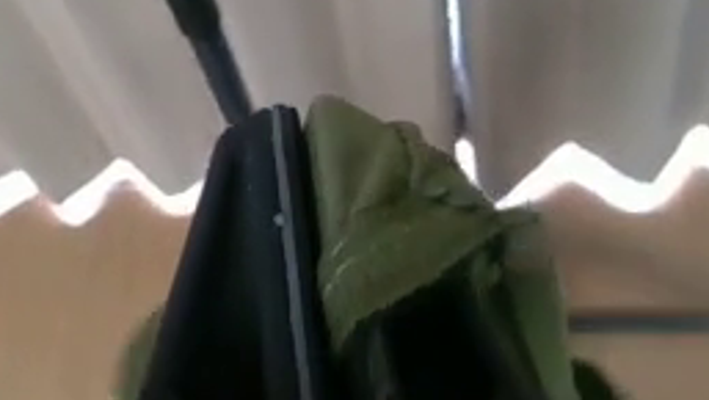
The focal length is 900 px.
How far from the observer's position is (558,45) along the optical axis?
0.94m

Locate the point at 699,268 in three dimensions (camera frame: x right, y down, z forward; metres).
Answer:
(0.426, 0.086, 1.192)

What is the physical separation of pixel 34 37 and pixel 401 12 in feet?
1.27

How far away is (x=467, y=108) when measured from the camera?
3.404 ft

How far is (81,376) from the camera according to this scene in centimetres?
123.7

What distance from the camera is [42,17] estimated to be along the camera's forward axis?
0.89 m

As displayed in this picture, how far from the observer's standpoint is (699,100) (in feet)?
3.33

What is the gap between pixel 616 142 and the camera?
3.614 feet

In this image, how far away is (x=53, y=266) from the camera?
52.17 inches

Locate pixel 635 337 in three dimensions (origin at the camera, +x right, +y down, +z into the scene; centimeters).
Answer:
(34.1, 17.1, 116.6)

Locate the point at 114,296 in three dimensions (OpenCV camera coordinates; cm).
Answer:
(-35.6, 14.3, 128.6)

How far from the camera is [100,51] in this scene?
0.94 meters

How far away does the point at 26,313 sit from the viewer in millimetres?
1297

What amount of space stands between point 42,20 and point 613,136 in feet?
2.17
